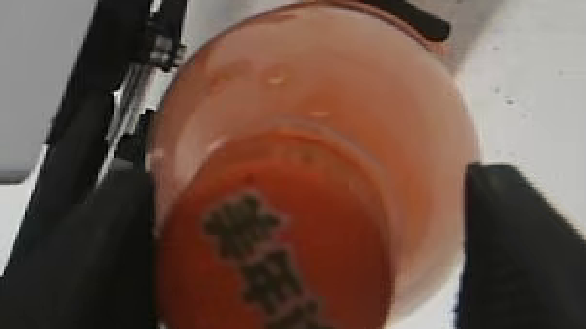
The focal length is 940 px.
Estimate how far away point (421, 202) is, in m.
0.132
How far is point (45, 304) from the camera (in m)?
0.086
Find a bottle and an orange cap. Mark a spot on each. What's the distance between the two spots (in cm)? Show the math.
Bottle: at (311, 156), depth: about 10.8 cm
Orange cap: at (272, 258), depth: about 10.4 cm
Gap in the image plane: about 1.2 cm
Depth gap = 10.8 - 10.4 = 0.4 cm
Distance = sqrt(gap in the image plane^2 + depth gap^2) = sqrt(1.2^2 + 0.4^2) = 1.3 cm
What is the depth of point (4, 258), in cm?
36.7
